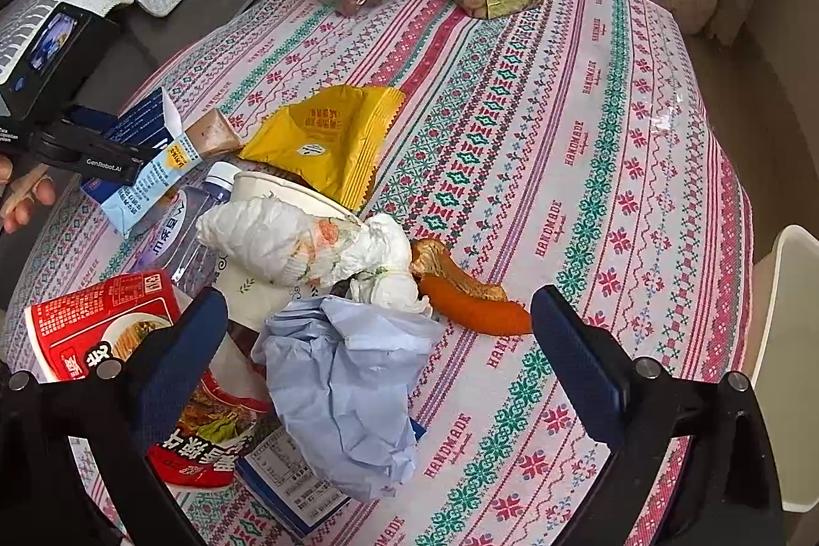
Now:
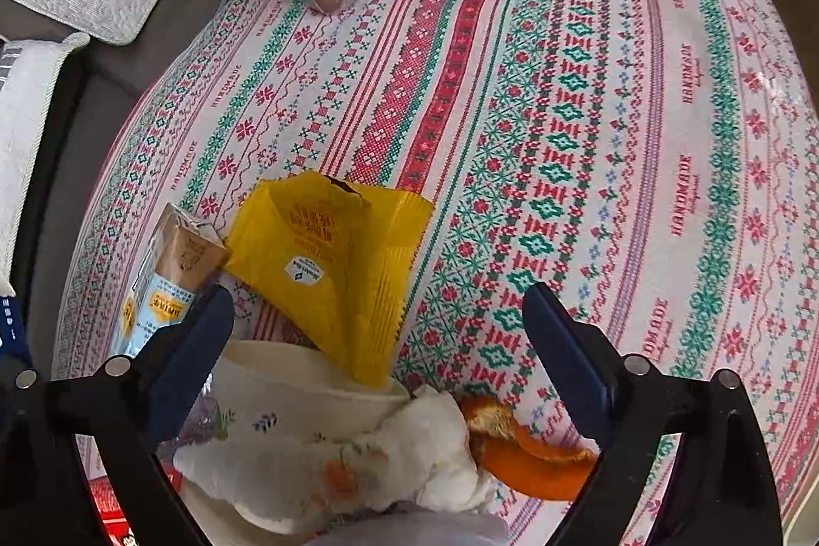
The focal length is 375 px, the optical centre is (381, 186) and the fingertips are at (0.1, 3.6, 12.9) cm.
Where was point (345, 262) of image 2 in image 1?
[343, 135]
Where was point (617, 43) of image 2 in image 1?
[542, 56]
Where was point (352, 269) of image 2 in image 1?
[347, 136]
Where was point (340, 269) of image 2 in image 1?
[338, 142]
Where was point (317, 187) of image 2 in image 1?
[330, 95]
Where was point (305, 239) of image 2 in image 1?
[314, 133]
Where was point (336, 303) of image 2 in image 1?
[332, 162]
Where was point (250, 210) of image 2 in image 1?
[271, 124]
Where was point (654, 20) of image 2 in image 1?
[573, 46]
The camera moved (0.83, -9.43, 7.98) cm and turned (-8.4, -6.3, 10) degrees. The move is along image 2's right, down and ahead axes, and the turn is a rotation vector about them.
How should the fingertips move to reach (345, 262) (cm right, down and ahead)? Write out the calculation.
Same point in image 1: (343, 135)
Lens distortion: small
Without the rotation = (343, 135) rotated by (8.4, 6.3, -10) degrees = (370, 82)
Shift in y = 82 - 262 = -180 px
Pixels from centre = 82 - 186 = -104 px
Depth = (focal length * move down - pixels from centre * move ahead) / shift = (375 * (-9.43) - (-104) * 7.98) / (-180) = (-3536.25 - (-829.92)) / (-180) = -2706.33 / (-180) = 15.0 cm
Right of the camera = (x - centre x) * depth / focal length = (345 - 381) * 15.0 / 375 = -1.4 cm
Down from the camera = (y - centre y) * depth / focal length = (262 - 186) * 15.0 / 375 = 3.0 cm
Offset = (right, down, depth) - fingertips = (-1.4, 3.0, 15.0) - (0.1, 3.6, 12.9) = (-1.5, -0.6, 2.1) cm
Between the fingers? no
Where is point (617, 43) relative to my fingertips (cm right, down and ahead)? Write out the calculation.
Same point in image 1: (542, 56)
Lens distortion: noticeable, but triangulation still works here
Without the rotation = (542, 56) rotated by (8.4, 6.3, -10) degrees = (573, -53)
Shift in y = -53 - 43 = -96 px
Pixels from centre = -53 - 186 = -239 px
Depth = (focal length * move down - pixels from centre * move ahead) / shift = (375 * (-9.43) - (-239) * 7.98) / (-96) = (-3536.25 - (-1907.22)) / (-96) = -1629.03 / (-96) = 17.0 cm
Right of the camera ≈ 13.4 cm
Down from the camera ≈ -8.1 cm
Offset = (right, down, depth) - fingertips = (13.4, -8.1, 17.0) - (0.1, 3.6, 12.9) = (13.3, -11.7, 4.1) cm
Between the fingers? no
